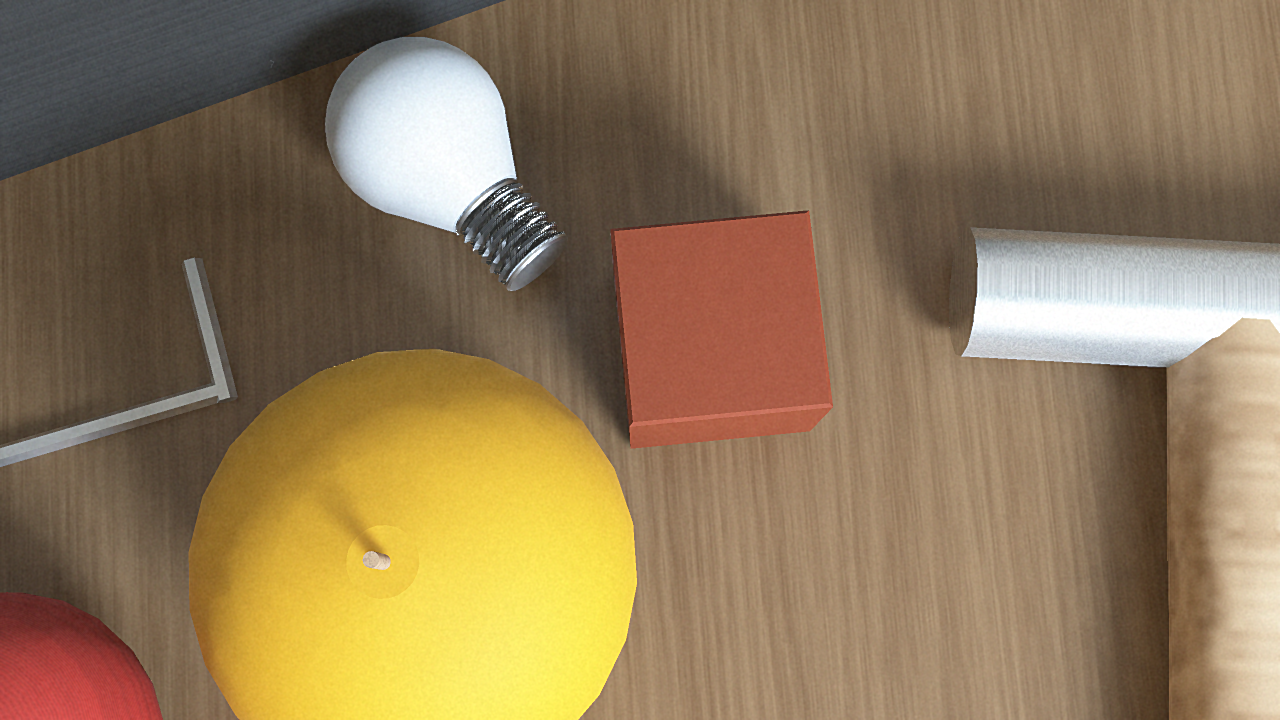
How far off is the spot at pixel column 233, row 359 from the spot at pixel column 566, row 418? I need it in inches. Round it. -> 4 inches
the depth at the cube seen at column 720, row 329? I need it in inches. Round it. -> 11 inches
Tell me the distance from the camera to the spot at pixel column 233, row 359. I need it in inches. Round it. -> 12 inches
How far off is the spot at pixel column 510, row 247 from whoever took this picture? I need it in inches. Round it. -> 11 inches
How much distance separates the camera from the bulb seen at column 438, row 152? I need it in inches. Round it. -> 11 inches
